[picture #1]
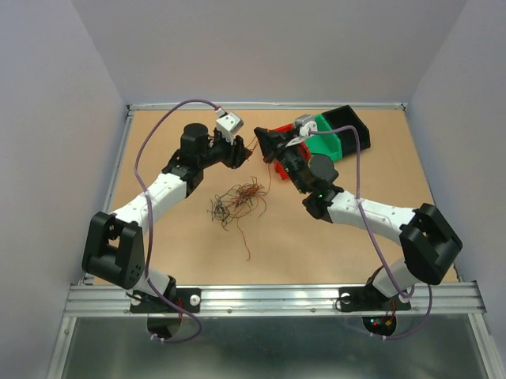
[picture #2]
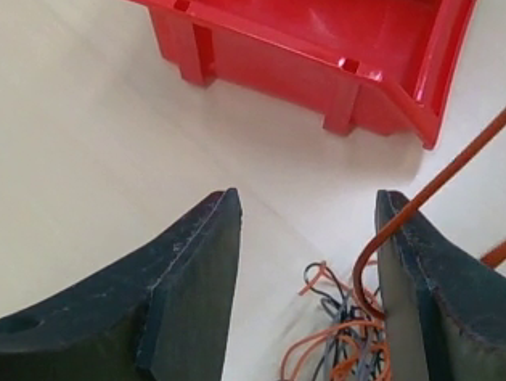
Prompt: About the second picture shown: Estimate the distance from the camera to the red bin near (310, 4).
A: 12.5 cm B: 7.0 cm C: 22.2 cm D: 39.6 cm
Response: D: 39.6 cm

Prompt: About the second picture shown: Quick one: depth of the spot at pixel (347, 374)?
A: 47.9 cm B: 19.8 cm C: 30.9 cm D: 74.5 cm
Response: C: 30.9 cm

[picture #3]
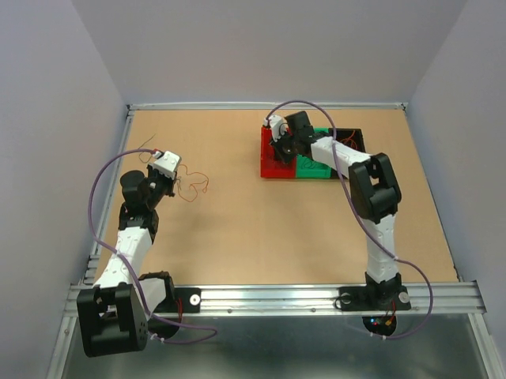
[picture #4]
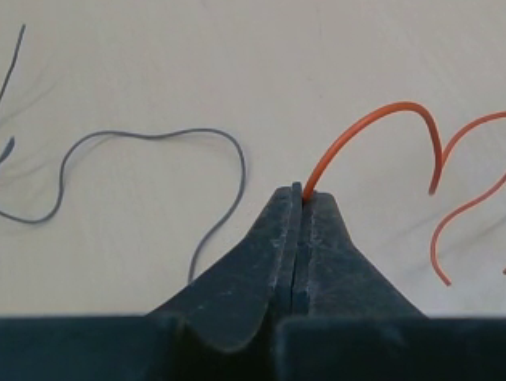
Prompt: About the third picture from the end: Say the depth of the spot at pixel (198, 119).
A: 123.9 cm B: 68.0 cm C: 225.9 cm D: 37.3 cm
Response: D: 37.3 cm

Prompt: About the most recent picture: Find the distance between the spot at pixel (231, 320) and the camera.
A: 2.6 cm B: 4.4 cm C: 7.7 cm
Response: C: 7.7 cm

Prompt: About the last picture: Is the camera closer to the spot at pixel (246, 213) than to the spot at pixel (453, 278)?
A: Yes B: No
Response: B: No

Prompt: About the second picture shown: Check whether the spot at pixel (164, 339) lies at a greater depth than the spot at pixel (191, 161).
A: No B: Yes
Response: A: No

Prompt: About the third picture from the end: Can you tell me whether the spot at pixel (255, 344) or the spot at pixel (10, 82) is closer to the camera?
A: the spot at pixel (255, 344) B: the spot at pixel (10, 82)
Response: A: the spot at pixel (255, 344)

